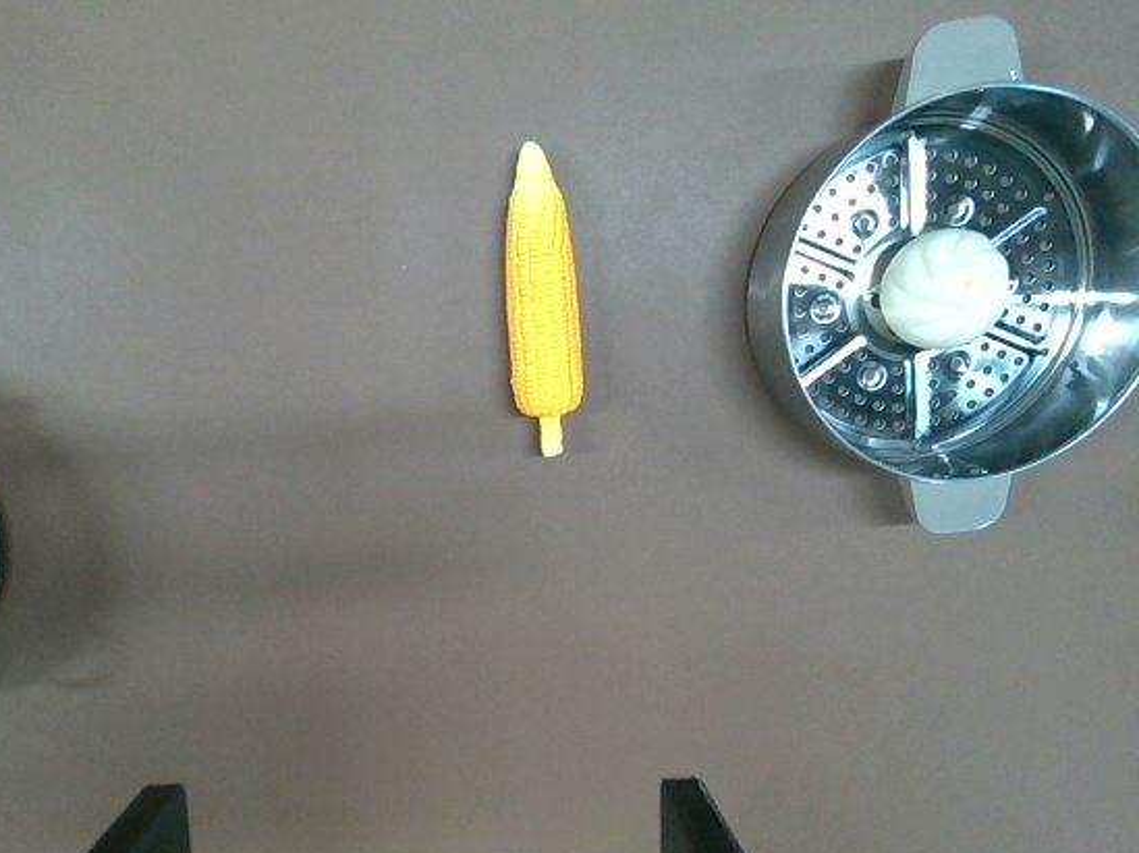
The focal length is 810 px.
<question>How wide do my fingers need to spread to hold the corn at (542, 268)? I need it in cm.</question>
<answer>4.9</answer>
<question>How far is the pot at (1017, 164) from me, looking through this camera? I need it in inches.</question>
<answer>21.4</answer>
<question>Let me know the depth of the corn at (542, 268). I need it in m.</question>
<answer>0.534</answer>
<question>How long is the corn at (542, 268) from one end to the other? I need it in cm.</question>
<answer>21.0</answer>
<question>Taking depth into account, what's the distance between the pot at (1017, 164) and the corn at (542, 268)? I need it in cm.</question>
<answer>33.4</answer>
